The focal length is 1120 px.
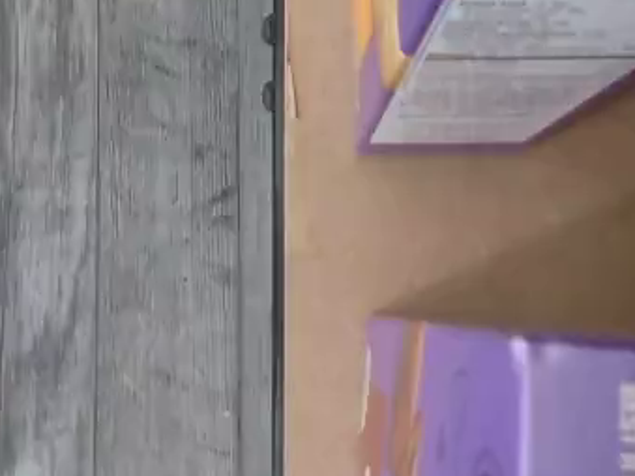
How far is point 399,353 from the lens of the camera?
0.217 metres

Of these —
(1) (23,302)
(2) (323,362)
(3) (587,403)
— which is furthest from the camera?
(1) (23,302)

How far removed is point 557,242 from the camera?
12.50 inches

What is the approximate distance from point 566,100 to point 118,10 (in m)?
0.200

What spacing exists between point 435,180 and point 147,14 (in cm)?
12.9

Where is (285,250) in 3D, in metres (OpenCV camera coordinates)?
(-0.009, 0.003, 0.315)

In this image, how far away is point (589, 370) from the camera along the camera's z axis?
11.3 cm

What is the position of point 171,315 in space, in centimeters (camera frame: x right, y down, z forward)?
(-4.9, 2.6, 37.9)

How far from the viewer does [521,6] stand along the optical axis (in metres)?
0.154

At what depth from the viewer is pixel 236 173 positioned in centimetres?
38.3

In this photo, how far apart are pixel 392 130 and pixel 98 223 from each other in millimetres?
144

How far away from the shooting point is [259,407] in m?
0.379

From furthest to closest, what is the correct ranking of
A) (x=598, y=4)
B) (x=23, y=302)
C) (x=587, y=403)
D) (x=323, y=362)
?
1. (x=23, y=302)
2. (x=323, y=362)
3. (x=598, y=4)
4. (x=587, y=403)

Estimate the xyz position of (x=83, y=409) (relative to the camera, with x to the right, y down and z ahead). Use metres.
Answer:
(-0.077, 0.056, 0.377)

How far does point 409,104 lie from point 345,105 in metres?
0.086

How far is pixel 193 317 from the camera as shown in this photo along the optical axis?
14.95 inches

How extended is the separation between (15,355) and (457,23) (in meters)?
0.254

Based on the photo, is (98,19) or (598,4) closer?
(598,4)

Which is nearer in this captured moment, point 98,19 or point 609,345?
point 609,345

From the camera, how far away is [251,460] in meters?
0.378

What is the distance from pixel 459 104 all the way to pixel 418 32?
6.5 centimetres

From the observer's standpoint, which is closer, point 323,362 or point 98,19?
point 323,362

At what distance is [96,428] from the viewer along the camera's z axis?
0.376m
